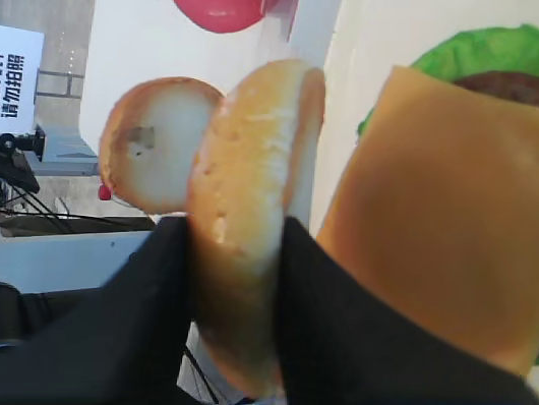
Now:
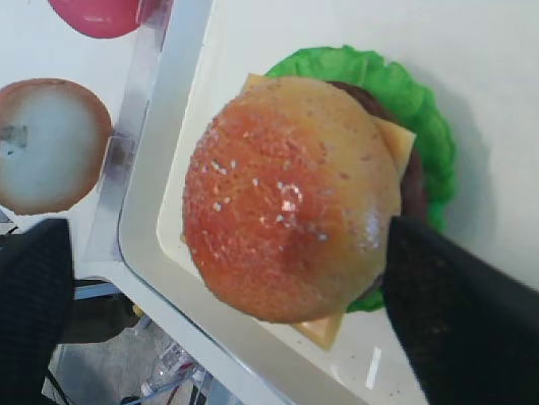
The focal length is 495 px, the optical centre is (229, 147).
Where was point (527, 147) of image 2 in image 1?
out of view
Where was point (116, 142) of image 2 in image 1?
hidden
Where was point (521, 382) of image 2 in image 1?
on the gripper
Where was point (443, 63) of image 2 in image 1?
out of view
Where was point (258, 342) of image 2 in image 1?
hidden
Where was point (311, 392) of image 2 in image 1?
out of view
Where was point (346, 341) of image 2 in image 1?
hidden
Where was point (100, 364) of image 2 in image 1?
hidden
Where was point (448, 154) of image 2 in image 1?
out of view
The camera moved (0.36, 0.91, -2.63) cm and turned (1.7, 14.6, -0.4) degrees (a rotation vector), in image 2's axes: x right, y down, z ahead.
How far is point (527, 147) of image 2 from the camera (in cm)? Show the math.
Same point in image 1: out of view, so can't triangulate
Depth by eye ≈ 19.0 cm
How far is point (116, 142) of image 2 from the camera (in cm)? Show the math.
Same point in image 1: hidden, so can't triangulate
Depth by eye ≈ 33.1 cm
